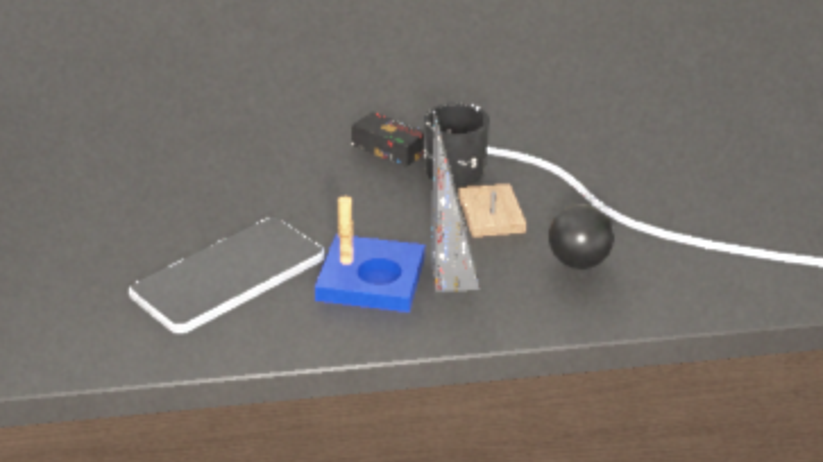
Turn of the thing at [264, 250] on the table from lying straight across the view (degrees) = 44
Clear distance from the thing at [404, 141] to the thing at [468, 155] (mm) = 10
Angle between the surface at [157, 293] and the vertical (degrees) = 89
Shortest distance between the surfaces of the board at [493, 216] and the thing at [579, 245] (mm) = 37
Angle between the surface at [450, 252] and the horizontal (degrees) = 90
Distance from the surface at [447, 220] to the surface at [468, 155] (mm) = 168
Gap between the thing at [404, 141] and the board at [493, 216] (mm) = 71
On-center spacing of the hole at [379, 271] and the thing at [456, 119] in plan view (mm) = 197
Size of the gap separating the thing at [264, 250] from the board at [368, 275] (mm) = 6
